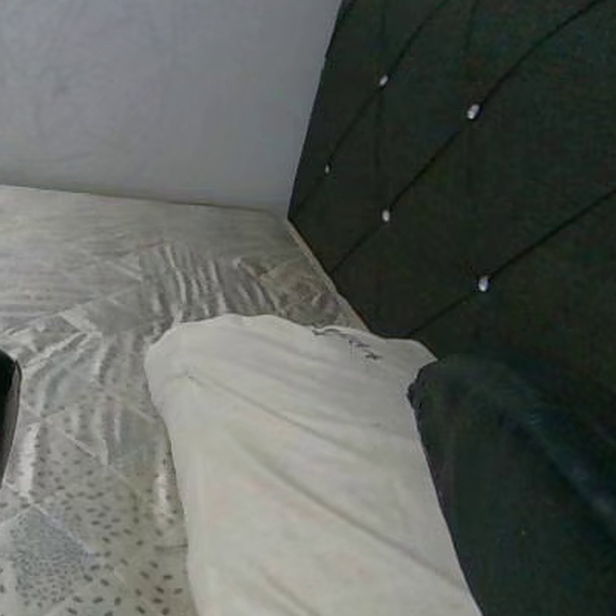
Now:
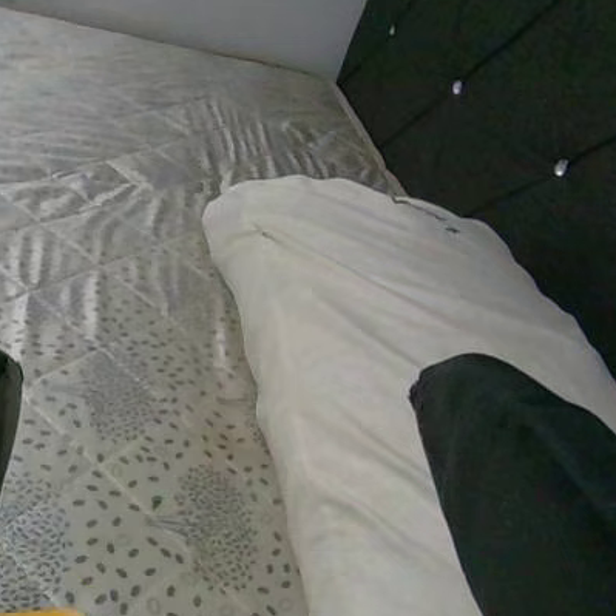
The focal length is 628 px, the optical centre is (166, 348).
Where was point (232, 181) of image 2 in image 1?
[182, 320]
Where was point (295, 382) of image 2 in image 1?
[210, 529]
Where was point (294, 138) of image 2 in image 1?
[245, 272]
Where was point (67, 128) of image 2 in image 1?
[21, 286]
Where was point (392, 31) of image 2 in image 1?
[327, 170]
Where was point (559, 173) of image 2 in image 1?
[483, 288]
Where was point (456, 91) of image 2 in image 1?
[385, 219]
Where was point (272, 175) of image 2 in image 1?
[220, 311]
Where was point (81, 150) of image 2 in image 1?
[34, 305]
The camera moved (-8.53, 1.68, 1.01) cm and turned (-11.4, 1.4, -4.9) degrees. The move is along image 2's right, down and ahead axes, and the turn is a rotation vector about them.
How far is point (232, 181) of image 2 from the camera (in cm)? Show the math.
Same point in image 1: (182, 320)
Lens distortion: small
Without the rotation = (182, 320) rotated by (11.4, -1.4, 4.9) degrees = (175, 193)
Disparity in x = 175 − 232 = -57 px
Pixels from centre = 175 − 166 = 9 px
Depth = (focal length × move right − pixels from centre × move ahead) ÷ disparity = (628 × (-8.53) − 9 × 1.01) ÷ (-57) = (-5356.84 − 9.09) ÷ (-57) = -5365.93 ÷ (-57) = 94.1 cm
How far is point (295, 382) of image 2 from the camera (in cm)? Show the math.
Same point in image 1: (210, 529)
Lens distortion: small
Without the rotation = (210, 529) rotated by (11.4, -1.4, 4.9) degrees = (183, 402)
Disparity in x = 183 − 295 = -112 px
Pixels from centre = 183 − 166 = 17 px
Depth = (focal length × move right − pixels from centre × move ahead) ÷ disparity = (628 × (-8.53) − 17 × 1.01) ÷ (-112) = (-5356.84 − 17.17) ÷ (-112) = -5374.01 ÷ (-112) = 48.0 cm
